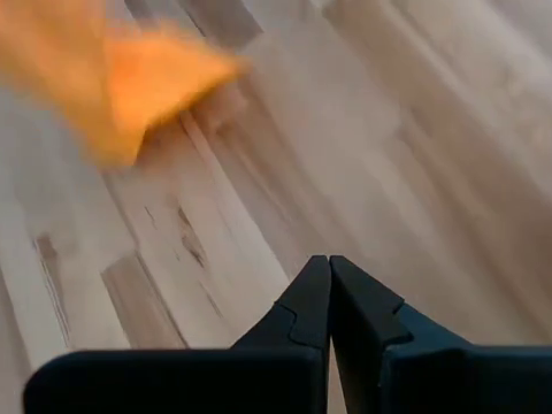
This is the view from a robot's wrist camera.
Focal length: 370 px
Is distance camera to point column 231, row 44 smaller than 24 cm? No
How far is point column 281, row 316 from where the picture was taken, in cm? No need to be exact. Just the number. 7
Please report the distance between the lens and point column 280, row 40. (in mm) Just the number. 300
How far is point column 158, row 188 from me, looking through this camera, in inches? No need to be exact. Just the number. 12
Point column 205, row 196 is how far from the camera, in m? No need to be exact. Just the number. 0.29
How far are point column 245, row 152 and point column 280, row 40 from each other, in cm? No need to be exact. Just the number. 10
